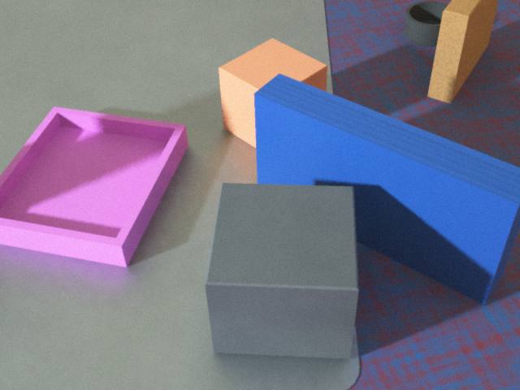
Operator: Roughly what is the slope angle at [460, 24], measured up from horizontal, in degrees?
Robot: 90°
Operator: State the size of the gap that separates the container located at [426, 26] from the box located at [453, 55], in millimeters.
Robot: 10 millimeters
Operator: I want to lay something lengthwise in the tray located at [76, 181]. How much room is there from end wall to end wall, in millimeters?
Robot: 89 millimeters
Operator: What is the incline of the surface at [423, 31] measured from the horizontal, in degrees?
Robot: 89°
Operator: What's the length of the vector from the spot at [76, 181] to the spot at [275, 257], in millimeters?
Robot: 156 millimeters
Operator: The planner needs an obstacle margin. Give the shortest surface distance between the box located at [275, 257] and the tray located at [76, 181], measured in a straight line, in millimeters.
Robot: 48 millimeters
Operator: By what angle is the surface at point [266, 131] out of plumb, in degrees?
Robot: 0°
